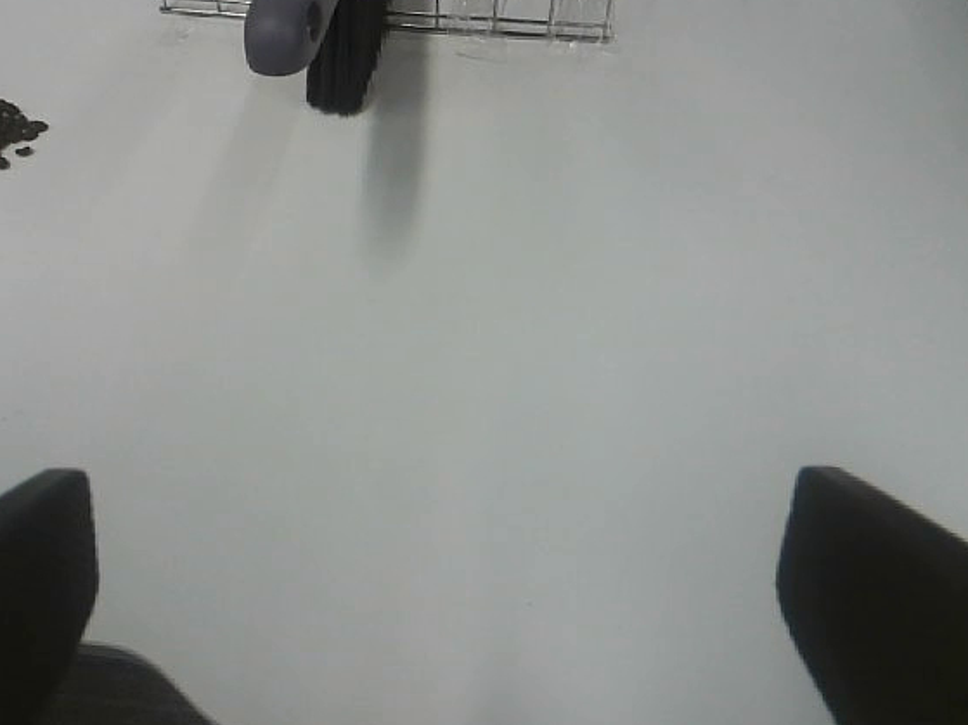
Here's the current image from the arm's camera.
remaining gripper advance to the brush located at (326, 7) (centimetres) = 29.5
the brush located at (326, 7) lateral offset from jaws (centimetres; count right as positive) = -4.2
tool-frame up/down offset to the brush located at (326, 7) (centimetres; use signs: + is up) = 5.8
